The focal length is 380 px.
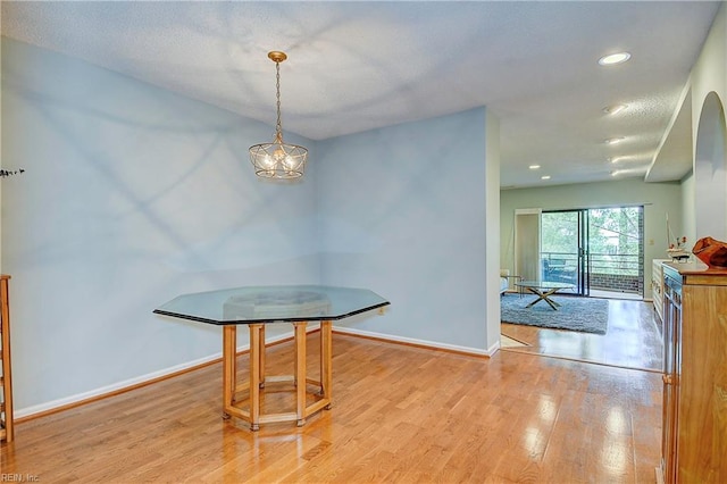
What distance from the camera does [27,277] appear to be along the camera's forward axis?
253 centimetres

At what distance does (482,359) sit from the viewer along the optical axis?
3.73 meters

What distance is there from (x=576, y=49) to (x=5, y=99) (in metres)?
3.78

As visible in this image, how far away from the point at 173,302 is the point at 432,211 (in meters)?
2.66

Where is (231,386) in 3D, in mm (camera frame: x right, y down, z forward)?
(-896, 980, 2580)

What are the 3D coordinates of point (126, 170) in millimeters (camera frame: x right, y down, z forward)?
(-1887, -566, 3037)

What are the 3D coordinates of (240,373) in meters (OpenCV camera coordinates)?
(-1.11, 1.18, 3.42)

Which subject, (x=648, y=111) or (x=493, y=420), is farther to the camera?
(x=648, y=111)

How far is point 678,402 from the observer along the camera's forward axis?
134 centimetres

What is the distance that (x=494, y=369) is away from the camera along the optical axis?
3.46m

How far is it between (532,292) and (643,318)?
208cm

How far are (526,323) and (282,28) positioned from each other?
188 inches

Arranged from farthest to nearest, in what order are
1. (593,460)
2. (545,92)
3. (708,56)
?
(545,92) → (708,56) → (593,460)

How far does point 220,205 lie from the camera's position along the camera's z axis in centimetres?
379

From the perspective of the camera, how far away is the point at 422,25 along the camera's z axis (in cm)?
233

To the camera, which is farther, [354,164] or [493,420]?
[354,164]

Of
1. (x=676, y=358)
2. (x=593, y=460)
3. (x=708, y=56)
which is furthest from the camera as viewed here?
(x=708, y=56)

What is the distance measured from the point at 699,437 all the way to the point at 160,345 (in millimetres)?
3487

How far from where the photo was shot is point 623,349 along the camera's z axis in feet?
13.4

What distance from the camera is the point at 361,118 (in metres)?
4.14

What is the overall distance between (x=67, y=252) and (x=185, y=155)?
1248 millimetres

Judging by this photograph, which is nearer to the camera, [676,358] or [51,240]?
[676,358]

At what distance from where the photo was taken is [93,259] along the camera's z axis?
2.84 meters
